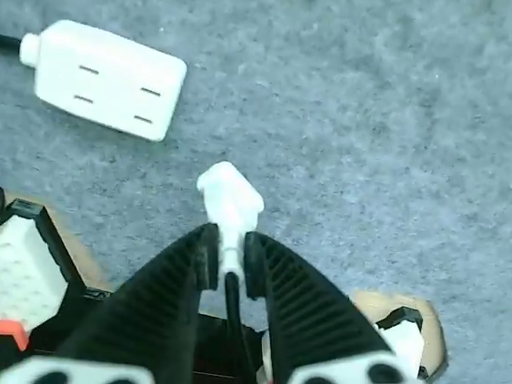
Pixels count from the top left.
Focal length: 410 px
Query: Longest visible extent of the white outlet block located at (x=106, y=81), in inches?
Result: Approx. 2.2 inches
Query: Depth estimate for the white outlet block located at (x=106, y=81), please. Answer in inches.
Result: Approx. 5.6 inches
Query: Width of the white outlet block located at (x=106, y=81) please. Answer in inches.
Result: Approx. 1.3 inches
